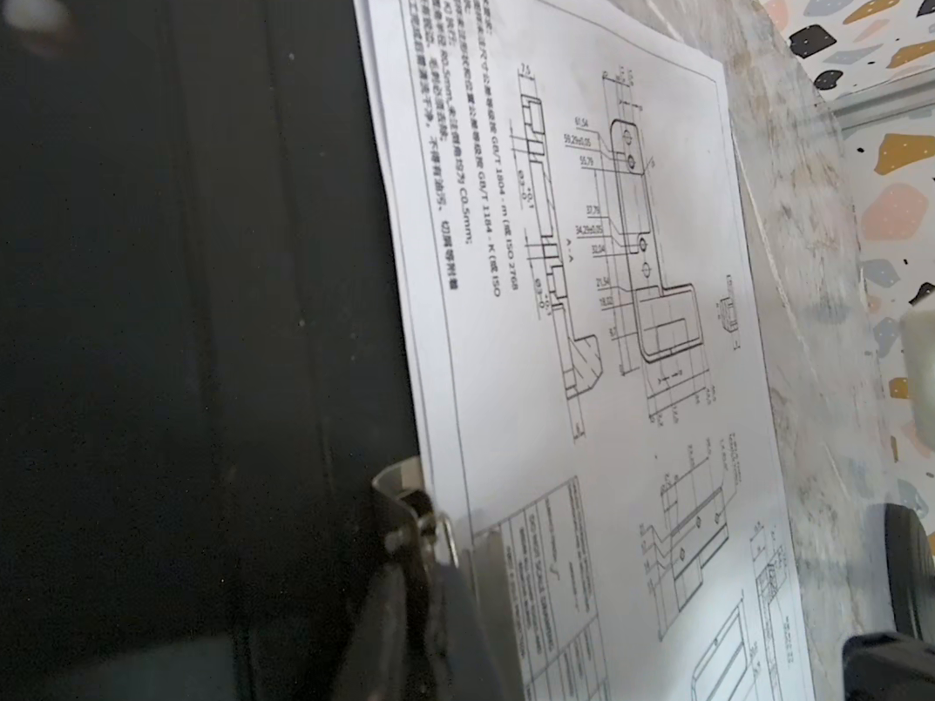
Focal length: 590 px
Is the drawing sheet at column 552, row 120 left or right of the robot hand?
Right.

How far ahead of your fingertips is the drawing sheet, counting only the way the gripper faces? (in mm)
96 mm.

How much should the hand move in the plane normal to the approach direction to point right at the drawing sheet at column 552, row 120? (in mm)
38 mm to the right, then 51 mm up.

